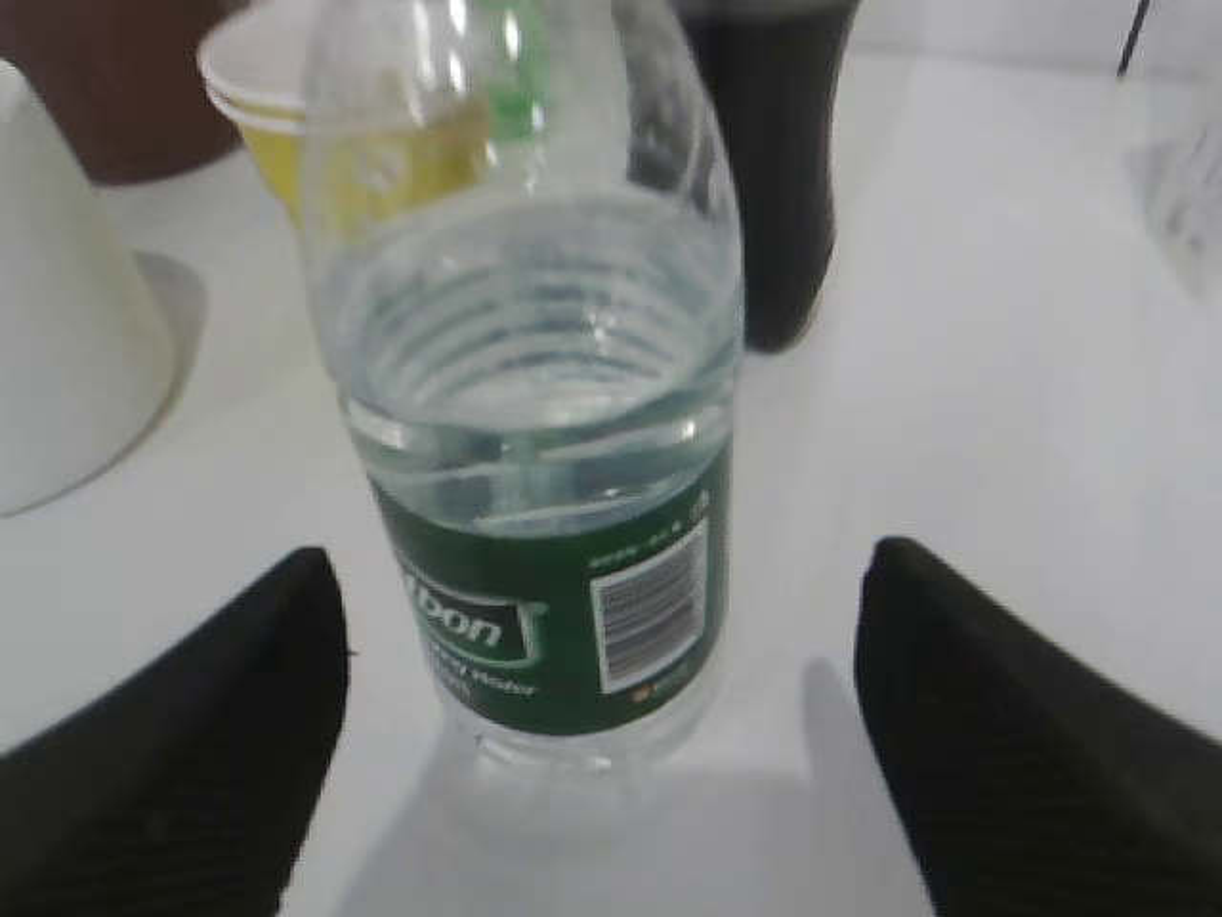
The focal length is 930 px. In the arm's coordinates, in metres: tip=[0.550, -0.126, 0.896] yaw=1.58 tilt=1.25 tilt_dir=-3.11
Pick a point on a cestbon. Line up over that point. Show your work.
Cestbon: at (556, 518)
Where the gripper would land: (628, 836)
Gap right in the picture ≈ -0.006 m
Gap up in the picture ≈ 0.010 m
Picture right, in the arm's axes = (cos(yaw), sin(yaw)) = (cos(1.58), sin(1.58)) = (-0.009, 1.000)
Picture up, in the arm's axes = (-sin(yaw), cos(yaw)) = (-1.000, -0.009)
Move = gap right * picture right + gap up * picture up = -0.006 * (-0.009, 1.000) + 0.010 * (-1.000, -0.009) = (-0.010, -0.006) m
Target = tip + move = (0.550, -0.126) + (-0.010, -0.006) = (0.540, -0.132) m
Distance to move = sqrt((-0.010)^2 + (-0.006)^2) = 0.012 m
Lined up before moving (within 0.02 m)? 0.012 < 0.02, so yes
